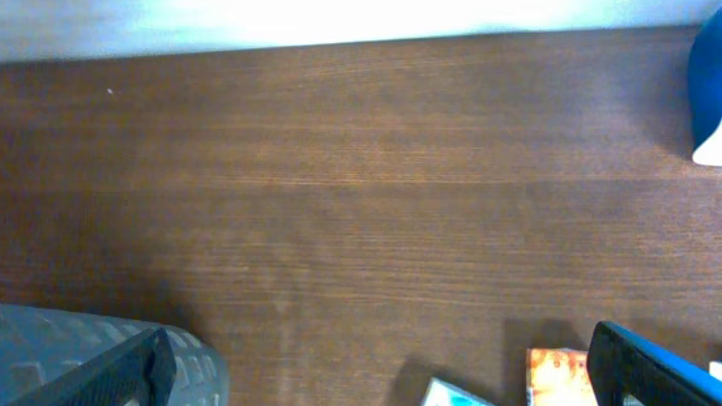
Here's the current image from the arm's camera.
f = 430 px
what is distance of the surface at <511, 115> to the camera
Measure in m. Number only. 0.377
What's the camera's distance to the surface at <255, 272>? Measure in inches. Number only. 14.9
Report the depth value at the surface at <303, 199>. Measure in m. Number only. 0.390
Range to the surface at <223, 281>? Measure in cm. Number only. 38.1
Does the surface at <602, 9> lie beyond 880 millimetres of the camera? no
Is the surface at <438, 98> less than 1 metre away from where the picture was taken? yes
